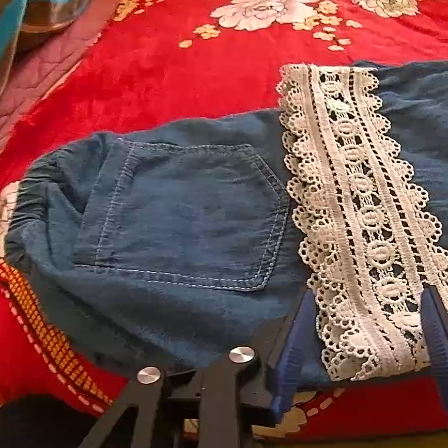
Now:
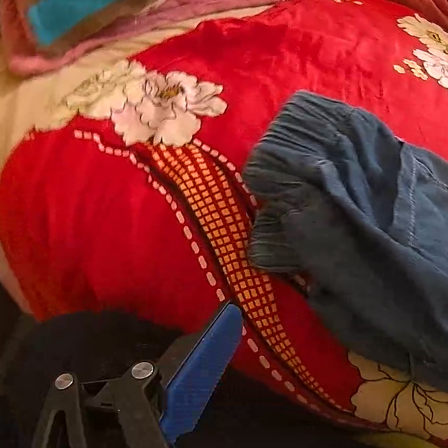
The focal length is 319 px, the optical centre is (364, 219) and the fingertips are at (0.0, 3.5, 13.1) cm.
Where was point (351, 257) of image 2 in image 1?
[58, 299]
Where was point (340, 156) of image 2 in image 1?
[48, 207]
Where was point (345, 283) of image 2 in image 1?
[68, 328]
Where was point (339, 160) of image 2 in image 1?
[47, 212]
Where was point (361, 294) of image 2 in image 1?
[82, 332]
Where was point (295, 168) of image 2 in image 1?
[18, 243]
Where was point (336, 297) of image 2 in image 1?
[72, 340]
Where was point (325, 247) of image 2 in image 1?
[48, 298]
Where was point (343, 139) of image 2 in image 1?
[49, 188]
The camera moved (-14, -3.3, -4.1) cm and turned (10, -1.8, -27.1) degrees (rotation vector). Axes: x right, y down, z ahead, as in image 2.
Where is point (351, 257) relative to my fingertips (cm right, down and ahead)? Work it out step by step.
Same point in image 1: (58, 299)
Lens distortion: too large to triangulate
Depth ≈ 13.7 cm
Right of the camera = (x - centre x) * depth / focal length = (351 - 364) * 13.7 / 319 = -0.6 cm
Down from the camera = (y - centre y) * depth / focal length = (257 - 219) * 13.7 / 319 = 1.6 cm
Offset = (right, down, depth) - fingertips = (-0.6, 1.6, 13.7) - (0.0, 3.5, 13.1) = (-0.6, -1.9, 0.6) cm
Would the fingertips close on that exact spot? maybe
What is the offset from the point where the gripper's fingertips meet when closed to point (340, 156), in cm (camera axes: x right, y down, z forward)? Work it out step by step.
Same point in image 1: (48, 207)
Lens distortion: too large to triangulate
Depth ≈ 16.1 cm
Right of the camera = (x - centre x) * depth / focal length = (340 - 364) * 16.1 / 319 = -1.2 cm
Down from the camera = (y - centre y) * depth / focal length = (156 - 219) * 16.1 / 319 = -3.2 cm
Offset = (right, down, depth) - fingertips = (-1.2, -3.2, 16.1) - (0.0, 3.5, 13.1) = (-1.2, -6.7, 3.0) cm
Would the fingertips close on that exact spot? no
